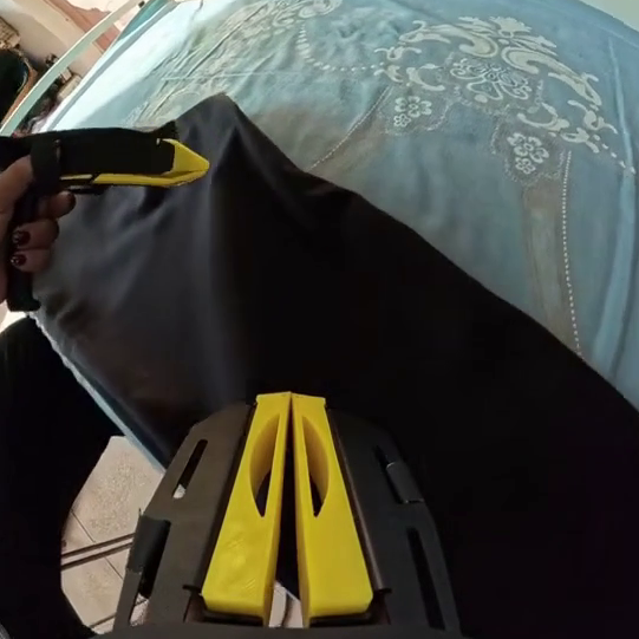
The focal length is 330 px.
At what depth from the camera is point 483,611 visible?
143 millimetres

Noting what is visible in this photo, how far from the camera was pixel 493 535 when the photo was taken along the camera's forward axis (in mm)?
162

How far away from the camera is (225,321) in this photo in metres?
0.248

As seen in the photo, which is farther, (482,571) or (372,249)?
(372,249)

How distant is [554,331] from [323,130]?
29.4 cm

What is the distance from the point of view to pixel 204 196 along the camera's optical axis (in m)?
0.304

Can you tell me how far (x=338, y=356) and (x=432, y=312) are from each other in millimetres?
68

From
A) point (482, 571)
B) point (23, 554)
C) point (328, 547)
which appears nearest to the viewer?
point (328, 547)

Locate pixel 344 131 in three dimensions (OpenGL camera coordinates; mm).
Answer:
(29, 201, -334)

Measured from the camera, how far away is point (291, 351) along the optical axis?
0.228 metres

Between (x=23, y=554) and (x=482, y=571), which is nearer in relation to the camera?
(x=482, y=571)

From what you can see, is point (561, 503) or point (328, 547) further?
point (561, 503)

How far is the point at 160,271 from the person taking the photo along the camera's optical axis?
12.09 inches

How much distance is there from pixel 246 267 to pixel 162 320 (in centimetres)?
9.8

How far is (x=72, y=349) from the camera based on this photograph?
0.929 feet

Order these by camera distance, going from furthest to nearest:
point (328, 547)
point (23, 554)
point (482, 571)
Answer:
point (23, 554), point (482, 571), point (328, 547)

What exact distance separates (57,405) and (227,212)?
1.133ft

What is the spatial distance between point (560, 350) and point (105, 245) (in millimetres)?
451

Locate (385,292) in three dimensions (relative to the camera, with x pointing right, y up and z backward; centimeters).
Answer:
(4.5, 1.9, -22.8)

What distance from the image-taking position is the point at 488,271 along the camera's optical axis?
243 millimetres

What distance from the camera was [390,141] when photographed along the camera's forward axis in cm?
31.4

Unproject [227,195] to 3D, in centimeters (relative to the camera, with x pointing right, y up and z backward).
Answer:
(-7.9, 11.4, -28.7)

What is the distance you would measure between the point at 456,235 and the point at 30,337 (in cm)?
52.7
